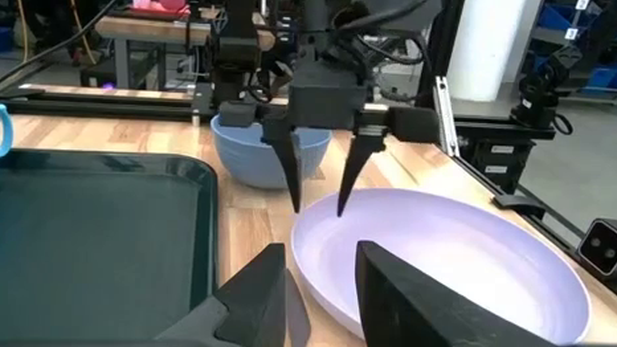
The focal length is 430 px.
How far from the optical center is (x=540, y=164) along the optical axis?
312.1 centimetres

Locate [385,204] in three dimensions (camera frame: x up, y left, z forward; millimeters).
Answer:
(-35, -85, 479)

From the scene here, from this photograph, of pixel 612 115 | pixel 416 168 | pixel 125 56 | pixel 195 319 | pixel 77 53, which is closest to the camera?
pixel 195 319

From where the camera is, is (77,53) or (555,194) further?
(77,53)

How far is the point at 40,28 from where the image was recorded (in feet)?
11.639

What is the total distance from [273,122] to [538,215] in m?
0.402

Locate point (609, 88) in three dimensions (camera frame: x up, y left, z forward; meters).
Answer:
(0.873, -3.083, 4.550)

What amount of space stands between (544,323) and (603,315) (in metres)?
0.084

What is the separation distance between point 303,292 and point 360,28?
0.217 metres

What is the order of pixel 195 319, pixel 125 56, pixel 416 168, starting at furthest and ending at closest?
pixel 125 56
pixel 416 168
pixel 195 319

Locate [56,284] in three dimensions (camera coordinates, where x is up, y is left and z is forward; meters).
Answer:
(-0.089, 0.203, 0.330)

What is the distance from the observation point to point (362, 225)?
0.454m

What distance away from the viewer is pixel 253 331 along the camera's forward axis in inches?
2.41

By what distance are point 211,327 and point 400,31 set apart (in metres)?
0.260

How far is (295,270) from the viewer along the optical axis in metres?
0.393

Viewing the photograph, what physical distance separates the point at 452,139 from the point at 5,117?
0.660 m

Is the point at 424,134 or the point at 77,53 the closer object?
the point at 424,134

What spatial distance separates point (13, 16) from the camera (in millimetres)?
3636

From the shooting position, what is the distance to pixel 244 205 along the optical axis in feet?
1.618

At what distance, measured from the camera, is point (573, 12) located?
408.8cm

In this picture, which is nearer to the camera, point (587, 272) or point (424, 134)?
point (424, 134)

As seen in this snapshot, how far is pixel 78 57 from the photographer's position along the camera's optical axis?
3391 millimetres

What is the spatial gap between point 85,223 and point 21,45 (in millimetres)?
4207
